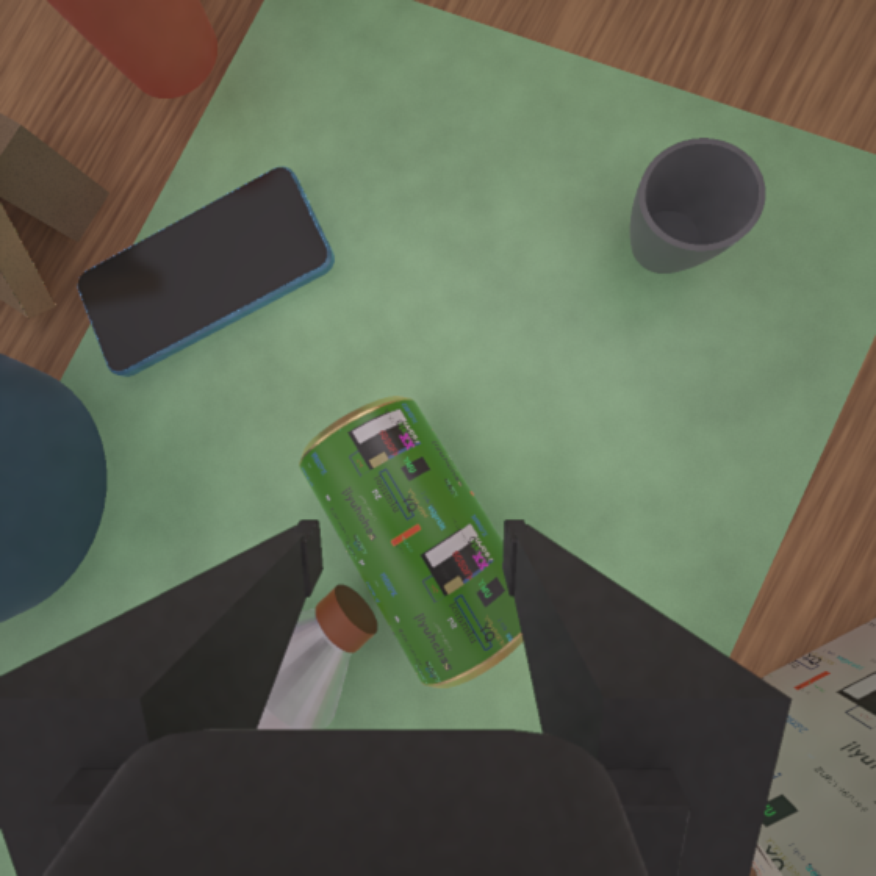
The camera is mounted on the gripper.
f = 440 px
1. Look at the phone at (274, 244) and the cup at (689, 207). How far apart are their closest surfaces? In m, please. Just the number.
0.17
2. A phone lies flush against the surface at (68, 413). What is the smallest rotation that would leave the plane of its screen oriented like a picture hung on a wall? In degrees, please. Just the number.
10
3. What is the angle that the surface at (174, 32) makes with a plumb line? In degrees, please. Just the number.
6
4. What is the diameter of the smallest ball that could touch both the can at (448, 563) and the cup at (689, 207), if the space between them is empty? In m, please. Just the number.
0.14
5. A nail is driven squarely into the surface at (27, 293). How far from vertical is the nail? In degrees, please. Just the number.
90
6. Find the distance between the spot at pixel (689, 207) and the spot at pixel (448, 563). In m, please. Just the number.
0.23
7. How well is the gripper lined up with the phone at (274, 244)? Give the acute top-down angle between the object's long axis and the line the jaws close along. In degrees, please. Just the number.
26
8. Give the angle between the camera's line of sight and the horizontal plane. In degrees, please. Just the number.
82
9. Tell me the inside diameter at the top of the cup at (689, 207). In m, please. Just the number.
0.05
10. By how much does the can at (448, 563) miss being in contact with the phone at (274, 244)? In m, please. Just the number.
0.10
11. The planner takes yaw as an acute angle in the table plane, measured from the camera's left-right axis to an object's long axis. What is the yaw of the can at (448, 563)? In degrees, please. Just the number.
58
